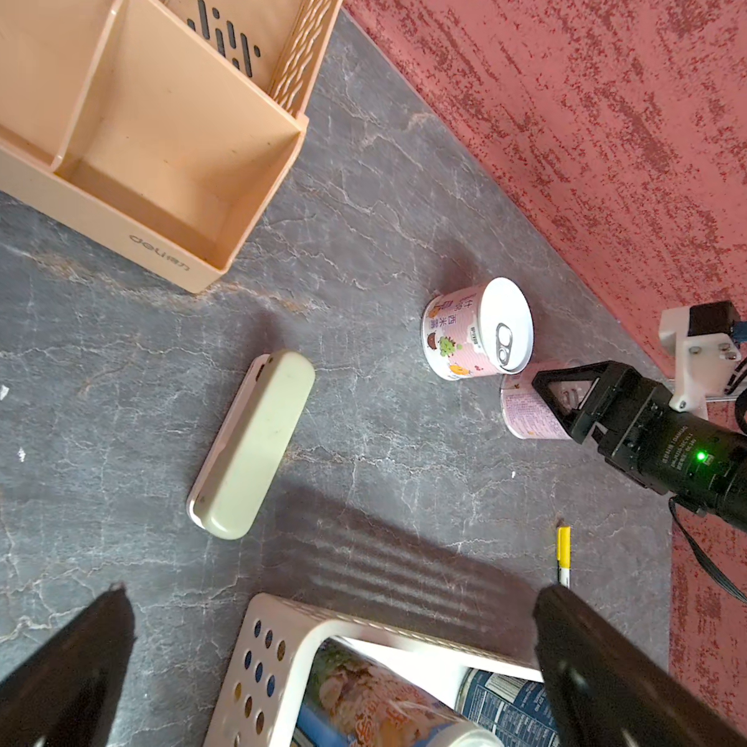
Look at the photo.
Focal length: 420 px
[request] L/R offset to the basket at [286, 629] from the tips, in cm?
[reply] 2.4 left
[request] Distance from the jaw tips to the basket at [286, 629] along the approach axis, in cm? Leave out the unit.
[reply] 7.1
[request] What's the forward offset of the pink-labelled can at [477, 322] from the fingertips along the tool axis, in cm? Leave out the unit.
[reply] 24.6
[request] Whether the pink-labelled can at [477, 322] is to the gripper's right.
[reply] yes
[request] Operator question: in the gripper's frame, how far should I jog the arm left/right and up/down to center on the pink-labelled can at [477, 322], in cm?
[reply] 11.2 right and 2.9 down
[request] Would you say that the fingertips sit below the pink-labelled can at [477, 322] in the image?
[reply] yes
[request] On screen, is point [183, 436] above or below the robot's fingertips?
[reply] above
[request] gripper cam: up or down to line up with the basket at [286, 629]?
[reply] down
